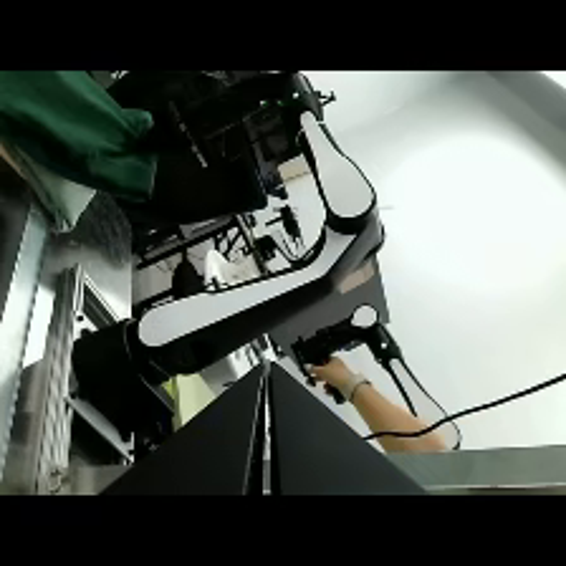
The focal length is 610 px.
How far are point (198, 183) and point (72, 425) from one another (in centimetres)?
106.0

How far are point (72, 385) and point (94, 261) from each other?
32.2cm

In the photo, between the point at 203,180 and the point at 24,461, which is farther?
the point at 203,180

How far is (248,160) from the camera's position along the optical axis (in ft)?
5.329

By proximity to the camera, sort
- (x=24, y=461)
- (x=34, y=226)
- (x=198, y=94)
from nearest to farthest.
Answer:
(x=24, y=461) → (x=34, y=226) → (x=198, y=94)

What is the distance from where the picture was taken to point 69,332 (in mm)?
748

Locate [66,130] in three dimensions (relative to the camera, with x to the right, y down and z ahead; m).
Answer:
(-0.255, -0.211, 0.787)

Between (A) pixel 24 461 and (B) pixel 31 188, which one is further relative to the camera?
(B) pixel 31 188

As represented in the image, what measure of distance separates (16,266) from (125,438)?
24.8 centimetres

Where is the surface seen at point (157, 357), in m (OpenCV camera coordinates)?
(-0.126, 0.077, 0.721)

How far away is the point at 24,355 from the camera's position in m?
0.656

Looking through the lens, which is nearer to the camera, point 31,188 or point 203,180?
point 31,188

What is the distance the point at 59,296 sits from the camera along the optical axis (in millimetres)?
792

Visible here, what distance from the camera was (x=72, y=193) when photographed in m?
0.866

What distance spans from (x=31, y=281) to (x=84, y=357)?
0.117 meters

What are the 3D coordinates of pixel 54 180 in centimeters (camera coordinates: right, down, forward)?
(-28.8, -15.4, 83.3)

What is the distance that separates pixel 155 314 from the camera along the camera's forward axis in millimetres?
741

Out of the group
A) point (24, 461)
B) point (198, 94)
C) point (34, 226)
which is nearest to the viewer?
point (24, 461)

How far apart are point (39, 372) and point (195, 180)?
1047 millimetres

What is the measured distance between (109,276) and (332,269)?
43.0 centimetres

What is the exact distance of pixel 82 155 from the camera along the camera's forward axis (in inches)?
31.28

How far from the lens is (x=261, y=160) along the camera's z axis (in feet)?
5.490

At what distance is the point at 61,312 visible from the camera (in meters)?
0.775
